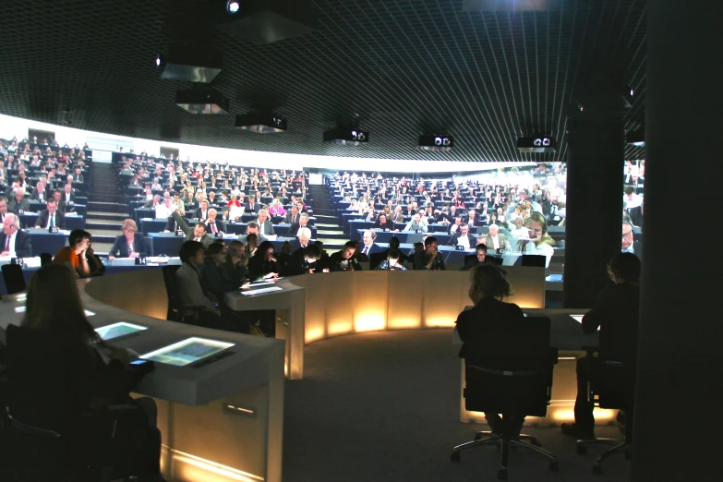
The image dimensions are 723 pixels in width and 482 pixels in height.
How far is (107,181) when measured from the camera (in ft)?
40.7

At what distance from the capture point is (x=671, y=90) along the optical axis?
2.06 meters

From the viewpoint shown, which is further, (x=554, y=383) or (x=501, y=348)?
(x=554, y=383)

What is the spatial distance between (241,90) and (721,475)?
7.40 metres

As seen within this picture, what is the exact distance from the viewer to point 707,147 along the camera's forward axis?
193 centimetres

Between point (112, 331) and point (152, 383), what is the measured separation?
3.24 ft

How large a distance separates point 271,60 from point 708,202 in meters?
5.55

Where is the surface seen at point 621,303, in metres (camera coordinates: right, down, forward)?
(1.62, 0.39, 3.67)

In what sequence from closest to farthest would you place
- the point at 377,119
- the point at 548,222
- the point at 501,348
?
the point at 501,348
the point at 377,119
the point at 548,222

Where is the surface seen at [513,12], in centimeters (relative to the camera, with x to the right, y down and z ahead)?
(133, -200, 516)

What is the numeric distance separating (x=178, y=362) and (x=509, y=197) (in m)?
13.4

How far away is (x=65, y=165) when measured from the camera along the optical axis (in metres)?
11.7

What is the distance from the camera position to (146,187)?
1280 cm

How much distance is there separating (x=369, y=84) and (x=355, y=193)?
26.1ft

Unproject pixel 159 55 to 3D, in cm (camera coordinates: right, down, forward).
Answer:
(-206, -189, 604)

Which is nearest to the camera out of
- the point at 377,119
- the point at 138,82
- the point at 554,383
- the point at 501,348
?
the point at 501,348

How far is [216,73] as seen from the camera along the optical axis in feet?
19.6

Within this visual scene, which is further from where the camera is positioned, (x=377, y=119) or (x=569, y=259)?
(x=377, y=119)

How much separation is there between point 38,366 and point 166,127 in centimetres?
983

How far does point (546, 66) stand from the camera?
6.84 m

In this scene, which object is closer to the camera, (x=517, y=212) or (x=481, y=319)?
(x=481, y=319)

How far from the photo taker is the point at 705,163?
6.36ft

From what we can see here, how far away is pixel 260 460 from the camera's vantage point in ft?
9.81
